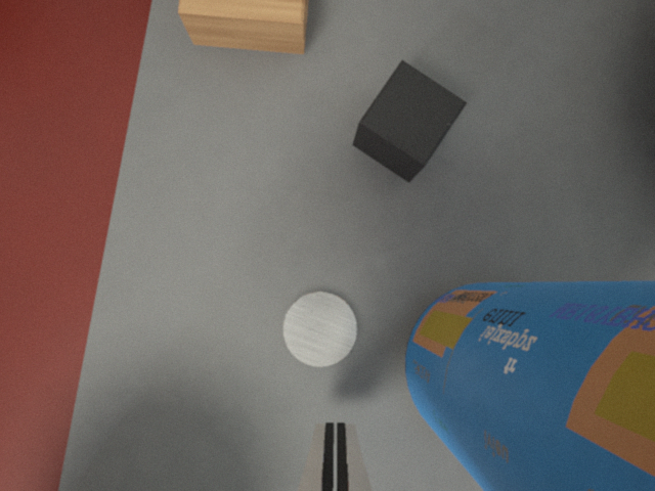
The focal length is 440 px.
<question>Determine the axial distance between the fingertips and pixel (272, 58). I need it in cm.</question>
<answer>2.8 cm</answer>
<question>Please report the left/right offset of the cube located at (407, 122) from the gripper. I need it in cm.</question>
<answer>2.1 cm right</answer>
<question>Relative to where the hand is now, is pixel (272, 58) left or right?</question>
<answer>Left</answer>
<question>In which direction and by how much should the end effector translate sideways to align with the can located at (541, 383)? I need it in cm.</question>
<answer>2.9 cm right</answer>
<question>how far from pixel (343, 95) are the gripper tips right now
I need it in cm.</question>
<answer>10.9 cm</answer>
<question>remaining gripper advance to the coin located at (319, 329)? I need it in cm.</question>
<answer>1.6 cm</answer>
